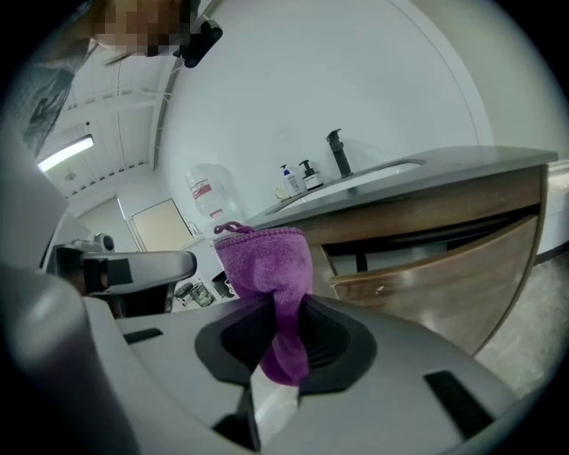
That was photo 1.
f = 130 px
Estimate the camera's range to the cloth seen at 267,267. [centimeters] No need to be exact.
9 centimetres
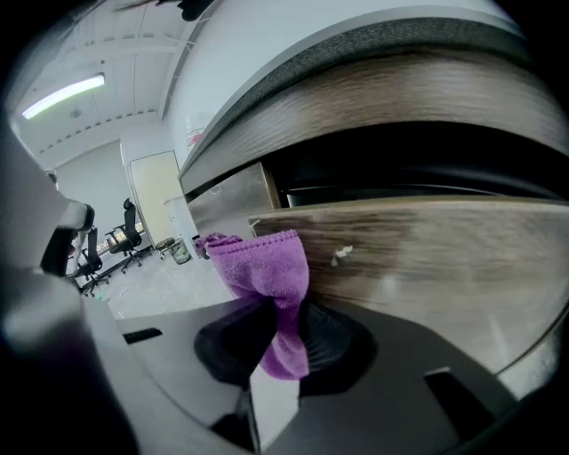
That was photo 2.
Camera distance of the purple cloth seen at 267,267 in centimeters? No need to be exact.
9 centimetres
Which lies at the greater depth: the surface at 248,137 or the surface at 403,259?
the surface at 248,137
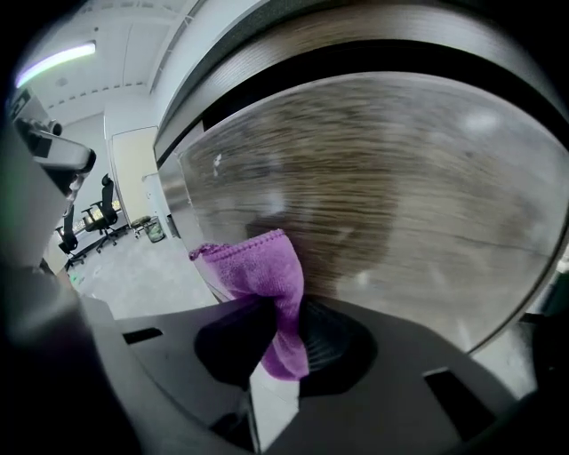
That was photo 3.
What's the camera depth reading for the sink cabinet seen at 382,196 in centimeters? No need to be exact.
5 centimetres
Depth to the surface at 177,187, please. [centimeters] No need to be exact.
25 centimetres
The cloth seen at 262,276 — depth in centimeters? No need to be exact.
9 centimetres
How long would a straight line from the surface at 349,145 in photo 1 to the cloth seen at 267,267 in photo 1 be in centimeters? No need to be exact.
62 centimetres
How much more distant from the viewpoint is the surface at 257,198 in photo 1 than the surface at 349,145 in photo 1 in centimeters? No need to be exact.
44 centimetres
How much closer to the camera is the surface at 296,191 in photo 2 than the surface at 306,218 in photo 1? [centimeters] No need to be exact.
6 centimetres
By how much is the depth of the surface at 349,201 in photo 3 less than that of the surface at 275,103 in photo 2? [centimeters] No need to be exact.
3 centimetres
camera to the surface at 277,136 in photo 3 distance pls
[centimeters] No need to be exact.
6 centimetres
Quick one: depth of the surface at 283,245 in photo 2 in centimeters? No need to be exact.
10 centimetres
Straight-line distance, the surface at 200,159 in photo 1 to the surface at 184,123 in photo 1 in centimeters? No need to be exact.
52 centimetres
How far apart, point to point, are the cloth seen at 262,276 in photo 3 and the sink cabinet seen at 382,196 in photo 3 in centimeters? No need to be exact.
8 centimetres
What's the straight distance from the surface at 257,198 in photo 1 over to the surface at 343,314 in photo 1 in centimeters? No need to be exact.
93 centimetres
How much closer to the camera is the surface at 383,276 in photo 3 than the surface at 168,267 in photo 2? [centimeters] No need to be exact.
139 centimetres
